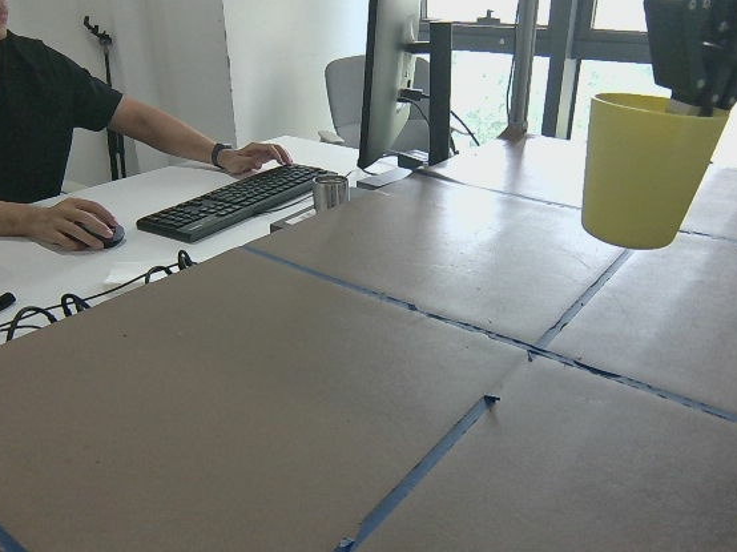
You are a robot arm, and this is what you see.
Query: Can you tell me whether pixel (108,221) or pixel (552,315) is closer to the camera?
Result: Pixel (552,315).
Query: Can you tell me whether pixel (419,369) or pixel (185,446) is closer to the camera?
Result: Pixel (185,446).
Query: Can you tell me whether pixel (381,283) or pixel (43,120) is closer to the camera?
Result: Pixel (381,283).
Query: Depth to pixel (128,301), please.
Result: 65 cm.
